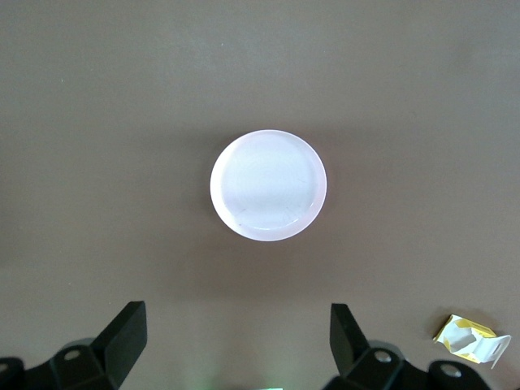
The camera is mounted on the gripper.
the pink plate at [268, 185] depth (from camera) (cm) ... 51.4
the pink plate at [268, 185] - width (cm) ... 18.7
